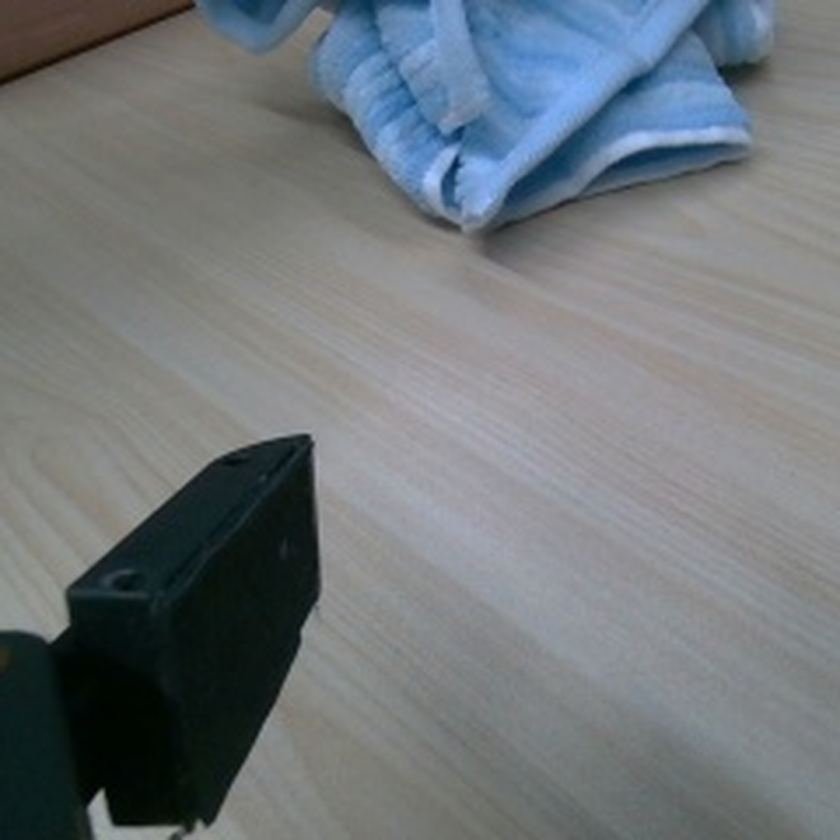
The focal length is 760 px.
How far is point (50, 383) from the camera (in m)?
0.208
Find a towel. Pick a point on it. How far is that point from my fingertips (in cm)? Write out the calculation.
Where the fingertips would meet: pixel (590, 463), depth ≈ 11.2 cm
Towel: pixel (523, 103), depth ≈ 23.1 cm
Forward = object depth − fingertip depth = 23.1 − 11.2 = 11.9 cm
Right of the fingertips ≈ -1.1 cm
Down from the fingertips ≈ -10.3 cm
Total distance = √(forward² + right² + down²) = √(11.9² + (-1.1)² + (-10.3)²) = 15.8 cm
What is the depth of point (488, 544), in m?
0.163
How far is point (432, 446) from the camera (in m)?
0.181
